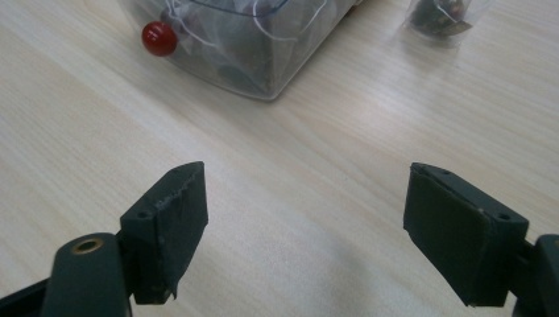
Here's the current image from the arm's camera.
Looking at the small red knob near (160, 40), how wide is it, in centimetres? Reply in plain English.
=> Side to side, the width of the small red knob near (160, 40) is about 1.7 centimetres.
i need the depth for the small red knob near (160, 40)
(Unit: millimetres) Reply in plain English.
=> The distance between the lens and the small red knob near (160, 40) is 145 millimetres.
